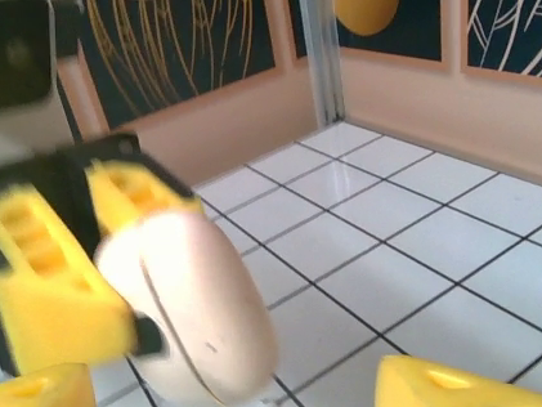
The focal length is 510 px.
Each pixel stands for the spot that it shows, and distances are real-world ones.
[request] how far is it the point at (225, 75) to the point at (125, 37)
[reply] 0.18m or so.
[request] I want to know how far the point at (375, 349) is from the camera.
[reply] Close to 0.46m.
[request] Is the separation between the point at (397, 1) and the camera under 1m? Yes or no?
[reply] yes
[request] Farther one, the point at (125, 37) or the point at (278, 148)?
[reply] The point at (278, 148), it's more distant.
